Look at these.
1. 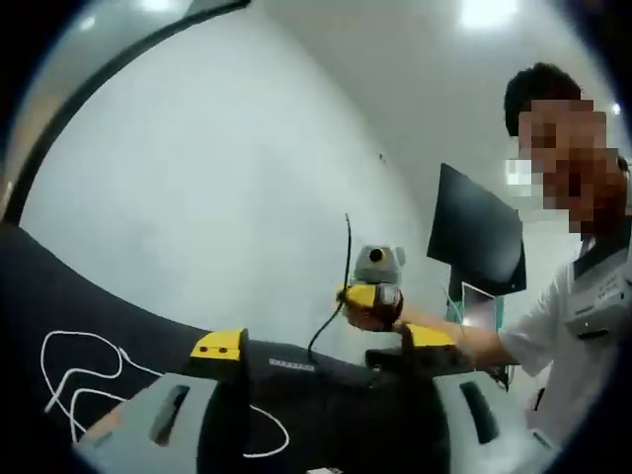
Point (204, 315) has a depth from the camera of 0.553 m.
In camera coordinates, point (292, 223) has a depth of 0.887 m.
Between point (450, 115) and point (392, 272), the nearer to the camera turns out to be point (392, 272).
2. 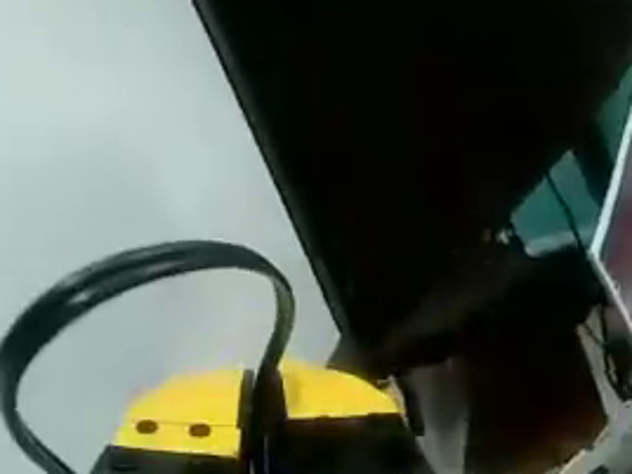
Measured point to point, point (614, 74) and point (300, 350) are 0.934 m apart.
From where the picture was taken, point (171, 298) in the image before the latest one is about 0.475 m away.
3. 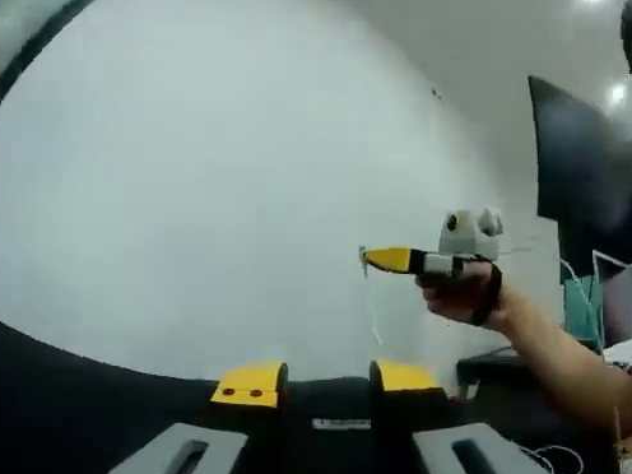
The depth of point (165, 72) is 0.505 m.
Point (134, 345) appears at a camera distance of 0.406 m.
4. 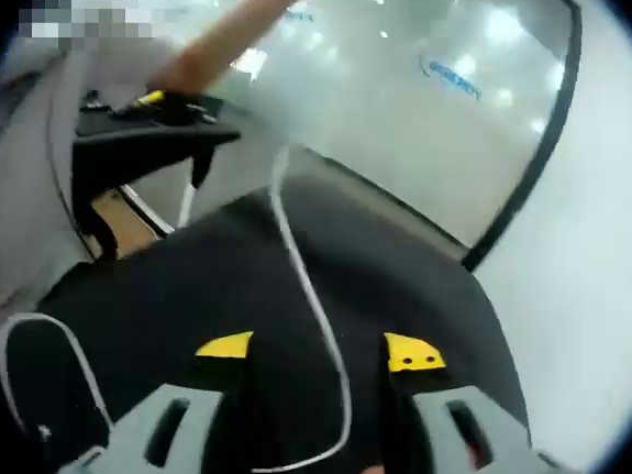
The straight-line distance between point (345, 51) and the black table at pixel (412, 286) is 0.748 m.
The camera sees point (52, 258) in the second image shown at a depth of 0.687 m.
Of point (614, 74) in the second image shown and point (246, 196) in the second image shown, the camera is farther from point (246, 196) in the second image shown.
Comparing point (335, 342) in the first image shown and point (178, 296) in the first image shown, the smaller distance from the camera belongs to point (178, 296) in the first image shown.
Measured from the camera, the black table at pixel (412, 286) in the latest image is 0.390 m away.
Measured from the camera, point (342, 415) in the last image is 0.151 m away.
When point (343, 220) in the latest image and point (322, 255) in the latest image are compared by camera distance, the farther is point (343, 220) in the latest image.
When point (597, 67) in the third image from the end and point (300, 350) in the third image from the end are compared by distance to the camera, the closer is point (597, 67) in the third image from the end.
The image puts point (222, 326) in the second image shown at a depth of 0.950 m.
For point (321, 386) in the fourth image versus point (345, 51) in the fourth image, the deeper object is point (345, 51) in the fourth image.
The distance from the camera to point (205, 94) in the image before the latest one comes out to 0.573 m.
